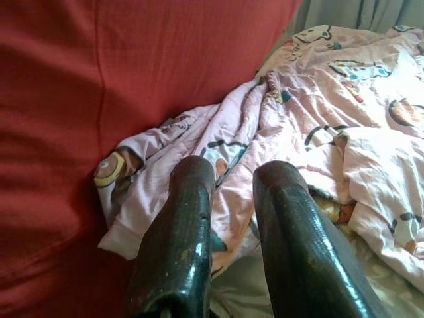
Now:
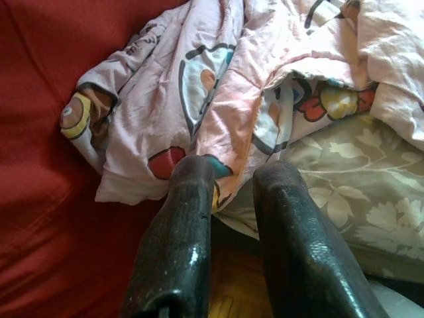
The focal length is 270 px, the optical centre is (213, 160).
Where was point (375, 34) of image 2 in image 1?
[356, 163]
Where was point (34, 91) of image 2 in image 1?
[89, 144]
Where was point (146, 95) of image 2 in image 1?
[168, 167]
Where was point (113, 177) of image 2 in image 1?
[122, 228]
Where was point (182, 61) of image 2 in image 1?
[204, 148]
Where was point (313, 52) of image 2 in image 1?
[308, 165]
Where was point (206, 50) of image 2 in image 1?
[224, 143]
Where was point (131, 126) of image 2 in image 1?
[150, 189]
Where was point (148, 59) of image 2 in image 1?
[177, 140]
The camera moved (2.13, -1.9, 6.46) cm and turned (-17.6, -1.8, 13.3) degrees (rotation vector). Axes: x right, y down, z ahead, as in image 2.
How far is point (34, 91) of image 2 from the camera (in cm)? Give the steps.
In image 1: (89, 144)
Lens distortion: small
With the camera's turn undone = (89, 144) rotated by (17.6, 1.8, -13.3) degrees = (83, 88)
Disparity in x = 83 − 34 = 49 px
Pixels from centre = 83 − 213 = -130 px
Depth = (focal length × move right − pixels from centre × move ahead) / disparity = (270 × 2.13 − (-130) × 6.46) / 49 = (575.1 − (-839.8)) / 49 = 1414.9 / 49 = 28.9 cm
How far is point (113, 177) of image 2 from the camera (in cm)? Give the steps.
In image 1: (122, 228)
Lens distortion: small
With the camera's turn undone = (122, 228) rotated by (17.6, 1.8, -13.3) degrees = (142, 161)
Disparity in x = 142 − 113 = 29 px
Pixels from centre = 142 − 213 = -71 px
Depth = (focal length × move right − pixels from centre × move ahead) / disparity = (270 × 2.13 − (-71) × 6.46) / 29 = (575.1 − (-458.66)) / 29 = 1033.76 / 29 = 35.6 cm
